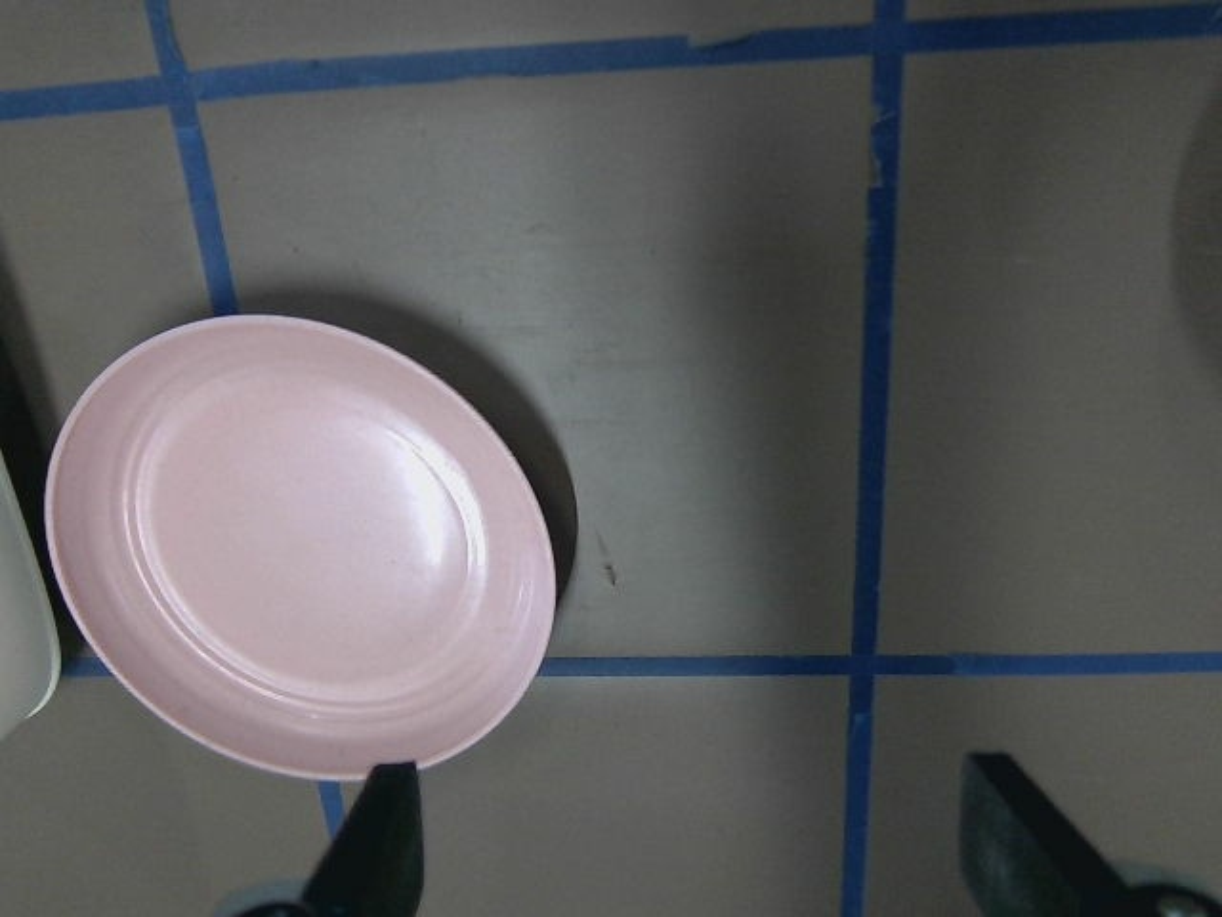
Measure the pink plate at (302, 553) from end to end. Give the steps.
Real size ≈ 19.7 cm
Opposite edges: (81, 402), (519, 694)
Size in the image = √((519 − 81)² + (694 − 402)²) = 526 px
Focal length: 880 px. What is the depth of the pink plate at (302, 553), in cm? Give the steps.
Distance from the camera = focal length × real size / size in the image = 880 × 19.7 / 526 = 33.0 cm
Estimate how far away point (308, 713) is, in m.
0.378
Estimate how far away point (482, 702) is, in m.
0.368
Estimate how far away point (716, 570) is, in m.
0.343
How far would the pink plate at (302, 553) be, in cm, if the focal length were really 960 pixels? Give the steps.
Distance from the camera = focal length × real size / size in the image = 960 × 19.7 / 526 = 36.0 cm
